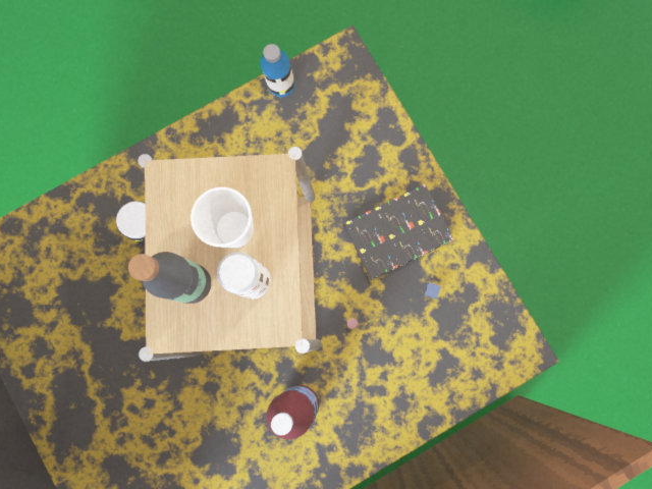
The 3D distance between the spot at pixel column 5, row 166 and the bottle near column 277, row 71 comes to 1.3 meters.
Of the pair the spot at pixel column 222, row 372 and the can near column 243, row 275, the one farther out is the spot at pixel column 222, row 372.
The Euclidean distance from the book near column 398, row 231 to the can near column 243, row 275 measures 0.5 meters.
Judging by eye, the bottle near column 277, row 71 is 1.3 meters from the camera.
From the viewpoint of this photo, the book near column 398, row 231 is 1.3 meters away.
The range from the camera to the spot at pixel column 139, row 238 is 1.2 meters.
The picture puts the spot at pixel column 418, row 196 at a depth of 1.3 meters.
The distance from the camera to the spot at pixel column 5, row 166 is 2.1 meters.
